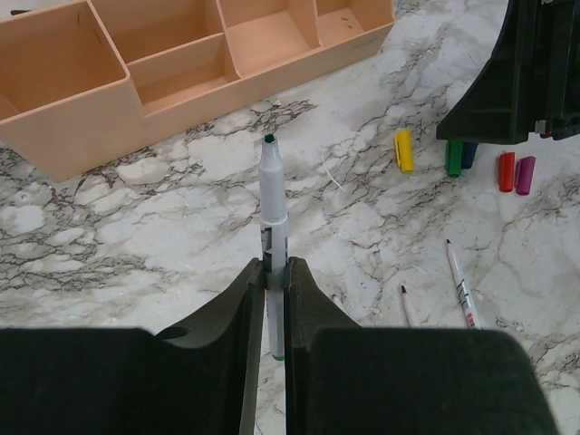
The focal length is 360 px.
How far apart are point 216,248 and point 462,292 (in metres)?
0.216

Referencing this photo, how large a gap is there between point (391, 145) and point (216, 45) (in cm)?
18.0

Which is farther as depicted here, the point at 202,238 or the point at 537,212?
the point at 537,212

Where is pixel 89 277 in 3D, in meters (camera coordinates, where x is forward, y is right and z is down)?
(0.263, -0.153, 0.041)

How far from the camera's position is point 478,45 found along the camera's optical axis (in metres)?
0.395

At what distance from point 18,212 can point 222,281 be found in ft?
0.529

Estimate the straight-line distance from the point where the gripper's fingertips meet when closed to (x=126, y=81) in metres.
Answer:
0.155

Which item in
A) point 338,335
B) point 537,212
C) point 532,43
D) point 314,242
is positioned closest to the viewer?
point 338,335

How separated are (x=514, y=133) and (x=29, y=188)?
36.2cm

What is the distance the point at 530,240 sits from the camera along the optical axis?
345 millimetres

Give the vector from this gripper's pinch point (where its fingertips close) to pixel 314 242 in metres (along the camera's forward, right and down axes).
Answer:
(0.154, 0.025, -0.001)

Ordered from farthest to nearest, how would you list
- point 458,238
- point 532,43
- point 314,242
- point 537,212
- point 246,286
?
1. point 537,212
2. point 458,238
3. point 314,242
4. point 532,43
5. point 246,286

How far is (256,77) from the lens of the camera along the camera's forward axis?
286 mm

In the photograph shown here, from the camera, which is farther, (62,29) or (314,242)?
(314,242)

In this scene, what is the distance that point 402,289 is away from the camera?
304 mm

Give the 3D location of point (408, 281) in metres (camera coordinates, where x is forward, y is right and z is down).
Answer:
(0.311, 0.101, 0.052)

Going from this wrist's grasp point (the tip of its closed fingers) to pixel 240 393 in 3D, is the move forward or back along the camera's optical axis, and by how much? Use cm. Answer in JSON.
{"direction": "back", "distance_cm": 7.4}

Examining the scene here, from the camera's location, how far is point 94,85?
28.5 centimetres

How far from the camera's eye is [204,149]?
30.5 cm

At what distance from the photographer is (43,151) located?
231 millimetres

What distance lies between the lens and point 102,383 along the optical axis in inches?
1.22

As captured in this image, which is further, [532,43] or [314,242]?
[314,242]

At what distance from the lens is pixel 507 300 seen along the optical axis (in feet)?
1.065

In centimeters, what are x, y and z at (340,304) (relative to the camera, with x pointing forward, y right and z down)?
(29.4, 3.9, 6.8)

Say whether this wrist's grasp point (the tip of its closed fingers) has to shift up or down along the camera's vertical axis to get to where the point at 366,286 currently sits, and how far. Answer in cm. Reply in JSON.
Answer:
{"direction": "down", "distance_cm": 3.6}

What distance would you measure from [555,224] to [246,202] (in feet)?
1.018

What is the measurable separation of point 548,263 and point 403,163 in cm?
17.5
